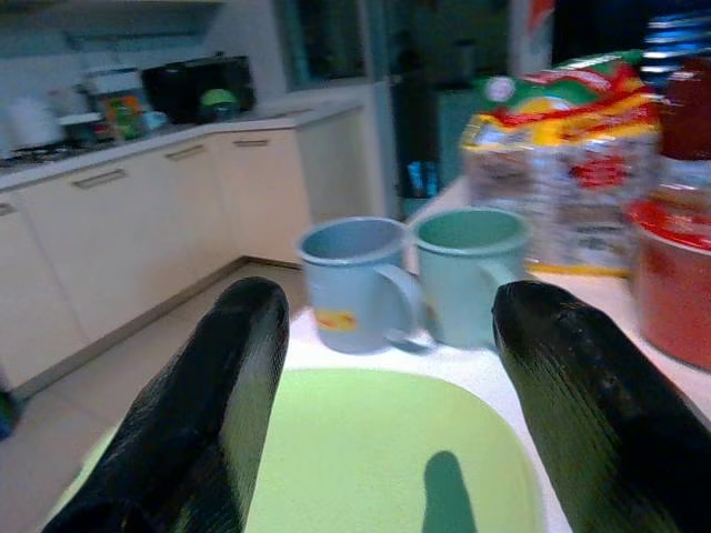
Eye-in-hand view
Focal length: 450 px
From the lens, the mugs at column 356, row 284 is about 301mm away.
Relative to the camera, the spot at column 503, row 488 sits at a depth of 205mm.
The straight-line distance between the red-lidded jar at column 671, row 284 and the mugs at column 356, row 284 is 190mm.
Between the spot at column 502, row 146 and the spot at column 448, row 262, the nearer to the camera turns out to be the spot at column 448, row 262.
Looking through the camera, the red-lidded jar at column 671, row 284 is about 267mm away.
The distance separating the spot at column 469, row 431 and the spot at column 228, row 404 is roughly 203mm.
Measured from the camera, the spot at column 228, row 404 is 62mm away.
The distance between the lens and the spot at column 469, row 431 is 237mm.
